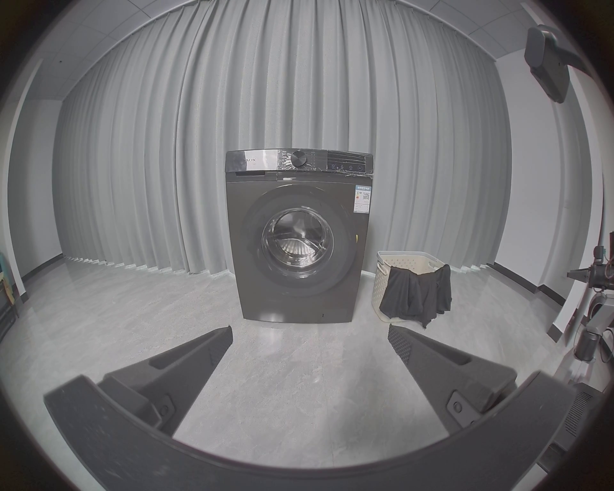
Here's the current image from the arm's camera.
will need to grip the grey washing machine, how wide is it
Roughly is fine.
The grey washing machine is approximately 0.59m in width.
